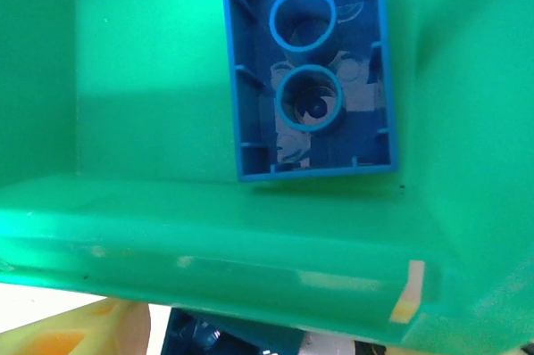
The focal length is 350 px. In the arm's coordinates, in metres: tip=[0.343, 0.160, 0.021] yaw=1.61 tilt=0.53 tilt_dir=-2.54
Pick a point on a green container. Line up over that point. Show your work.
Green container: at (96, 136)
Spot straight below the gripper: (249, 310)
Gap right in the picture ≈ -0.052 m
Gap up in the picture ≈ 0.049 m
Picture right, in the arm's axes = (cos(yaw), sin(yaw)) = (cos(1.61), sin(1.61)) = (-0.039, 0.999)
Picture up, in the arm's axes = (-sin(yaw), cos(yaw)) = (-0.999, -0.039)
Move = gap right × picture right + gap up × picture up = -0.052 × (-0.039, 0.999) + 0.049 × (-0.999, -0.039) = (-0.047, -0.054) m
New position = tip + move = (0.343, 0.160) + (-0.047, -0.054) = (0.296, 0.106) m
Length of the move = √((-0.047)² + (-0.054)²) = 0.072 m
Lined up already (within 0.02 m)? 0.072 ≥ 0.02, so no
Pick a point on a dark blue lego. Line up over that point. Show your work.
Dark blue lego: at (306, 22)
Spot straight below the gripper: (249, 310)
Gap right in the picture ≈ 0.016 m
Gap up in the picture ≈ 0.073 m
Picture right, in the arm's axes = (cos(yaw), sin(yaw)) = (cos(1.61), sin(1.61)) = (-0.039, 0.999)
Picture up, in the arm's axes = (-sin(yaw), cos(yaw)) = (-0.999, -0.039)
Move = gap right × picture right + gap up × picture up = 0.016 × (-0.039, 0.999) + 0.073 × (-0.999, -0.039) = (-0.074, 0.013) m
New position = tip + move = (0.343, 0.160) + (-0.074, 0.013) = (0.269, 0.173) m
Length of the move = √((-0.074)² + 0.013²) = 0.075 m
Lined up already (within 0.02 m)? 0.075 ≥ 0.02, so no
